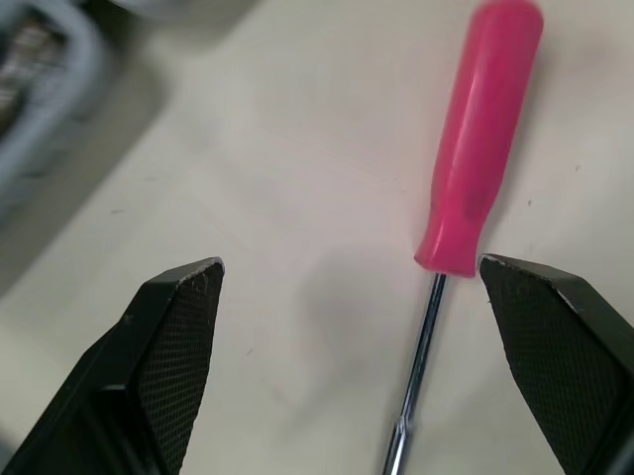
In this picture, how far from the camera is the surface at 179,407? Answer in a sentence.

The distance between the lens and the surface at 179,407 is 70mm.

From this vantage point, how far off is the pink screwdriver at 483,188? Answer in a sentence.

From the viewpoint of this photo, the pink screwdriver at 483,188 is 119mm away.

distance from camera to the surface at 206,278? Answer in a sentence.

The photo places the surface at 206,278 at a depth of 89mm.

what is distance of the surface at 509,348 to the camera
Answer in a sentence.

From the viewpoint of this photo, the surface at 509,348 is 87mm away.

I need to know if the surface at 298,281 is closer than 73mm to the camera. Answer yes or no.

no

Which is further off, the surface at 499,180 or the surface at 120,339? Answer in a sentence.

Between the surface at 499,180 and the surface at 120,339, the more distant from the lens is the surface at 499,180.

